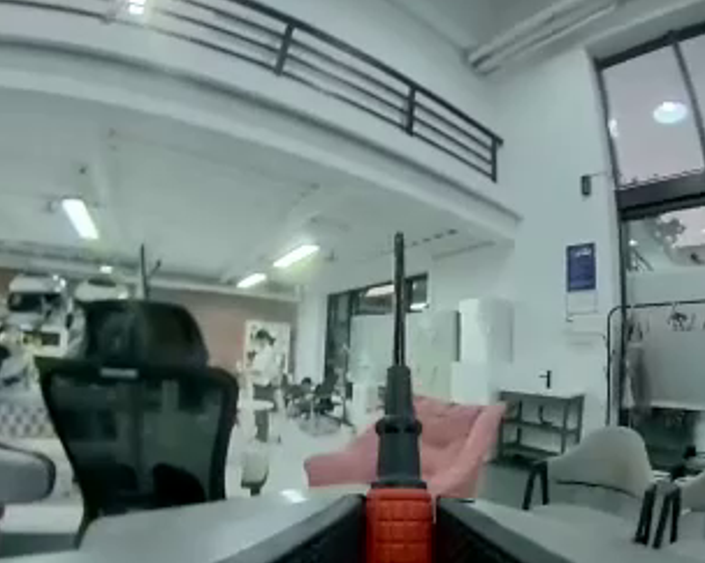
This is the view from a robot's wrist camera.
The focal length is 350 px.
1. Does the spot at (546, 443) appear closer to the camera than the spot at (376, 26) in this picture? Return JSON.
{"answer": true}
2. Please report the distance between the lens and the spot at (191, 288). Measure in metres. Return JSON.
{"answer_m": 5.52}
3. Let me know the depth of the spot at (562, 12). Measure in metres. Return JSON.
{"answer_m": 2.96}
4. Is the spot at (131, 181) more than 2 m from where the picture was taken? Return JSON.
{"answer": true}
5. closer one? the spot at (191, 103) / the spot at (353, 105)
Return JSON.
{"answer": "spot at (191, 103)"}
